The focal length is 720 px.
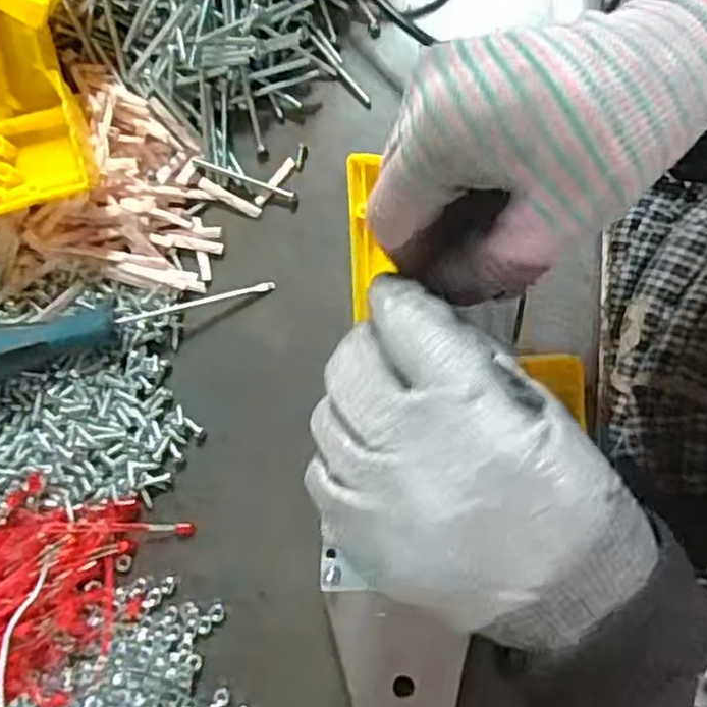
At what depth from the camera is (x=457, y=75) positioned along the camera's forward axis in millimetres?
199

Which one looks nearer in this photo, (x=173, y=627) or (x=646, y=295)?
(x=173, y=627)

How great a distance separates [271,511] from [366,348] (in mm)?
168

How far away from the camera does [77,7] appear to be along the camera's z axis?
36.6 cm

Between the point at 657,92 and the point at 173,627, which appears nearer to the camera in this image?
the point at 657,92

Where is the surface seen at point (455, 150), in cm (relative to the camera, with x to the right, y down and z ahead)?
(2.9, -5.8, 19.7)

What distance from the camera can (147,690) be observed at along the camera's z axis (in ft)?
1.163

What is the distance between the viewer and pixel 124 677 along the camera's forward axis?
1.167 feet

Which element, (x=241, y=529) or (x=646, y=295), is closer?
(x=241, y=529)

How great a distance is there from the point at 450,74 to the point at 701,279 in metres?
0.289

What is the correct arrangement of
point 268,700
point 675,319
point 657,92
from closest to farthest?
point 657,92
point 268,700
point 675,319

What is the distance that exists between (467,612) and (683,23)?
0.614 ft

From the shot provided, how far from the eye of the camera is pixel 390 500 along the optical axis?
0.201 metres

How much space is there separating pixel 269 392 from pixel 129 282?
0.090 meters

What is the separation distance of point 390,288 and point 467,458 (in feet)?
0.201

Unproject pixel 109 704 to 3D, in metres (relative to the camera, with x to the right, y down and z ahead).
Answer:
(-0.104, 0.152, 0.352)

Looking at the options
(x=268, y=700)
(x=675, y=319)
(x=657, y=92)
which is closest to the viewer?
(x=657, y=92)

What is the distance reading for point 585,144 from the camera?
0.195 m

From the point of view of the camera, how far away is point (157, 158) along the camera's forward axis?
379mm

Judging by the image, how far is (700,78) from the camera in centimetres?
19.5

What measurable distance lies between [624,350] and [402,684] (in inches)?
9.71

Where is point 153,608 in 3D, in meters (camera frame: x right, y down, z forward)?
(-0.090, 0.116, 0.364)

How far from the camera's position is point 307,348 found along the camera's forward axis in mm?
360
